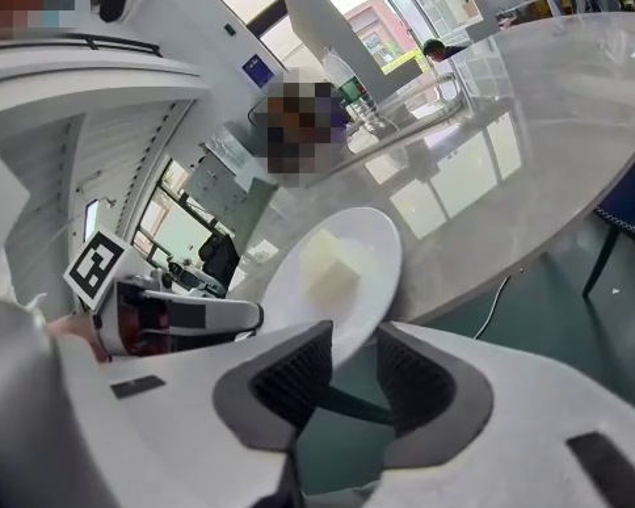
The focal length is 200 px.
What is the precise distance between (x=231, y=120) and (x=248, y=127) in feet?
1.023

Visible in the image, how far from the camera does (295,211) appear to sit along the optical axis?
367 millimetres

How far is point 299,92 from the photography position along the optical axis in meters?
2.155

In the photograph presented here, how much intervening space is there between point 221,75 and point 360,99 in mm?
3279

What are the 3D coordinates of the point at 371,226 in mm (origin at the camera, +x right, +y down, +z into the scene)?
(43, -21, 151)

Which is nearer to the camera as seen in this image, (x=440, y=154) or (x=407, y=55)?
(x=440, y=154)

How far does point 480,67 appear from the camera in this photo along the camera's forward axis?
19.9cm

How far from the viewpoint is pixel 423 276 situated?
0.359 feet

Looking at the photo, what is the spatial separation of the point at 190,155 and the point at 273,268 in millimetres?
3817

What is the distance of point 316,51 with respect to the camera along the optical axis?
1.510 metres

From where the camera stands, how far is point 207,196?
9.986ft

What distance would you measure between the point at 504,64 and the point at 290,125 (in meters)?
2.757

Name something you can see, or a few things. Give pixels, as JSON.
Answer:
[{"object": "food", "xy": [329, 265]}, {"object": "plate", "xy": [373, 248]}]

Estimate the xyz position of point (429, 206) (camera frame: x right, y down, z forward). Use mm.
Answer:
(86, -35, 134)

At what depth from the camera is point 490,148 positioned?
113mm

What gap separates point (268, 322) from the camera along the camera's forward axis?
186 mm

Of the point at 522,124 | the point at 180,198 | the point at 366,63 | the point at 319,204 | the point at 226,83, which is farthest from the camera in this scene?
the point at 180,198

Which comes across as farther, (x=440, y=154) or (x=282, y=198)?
(x=282, y=198)
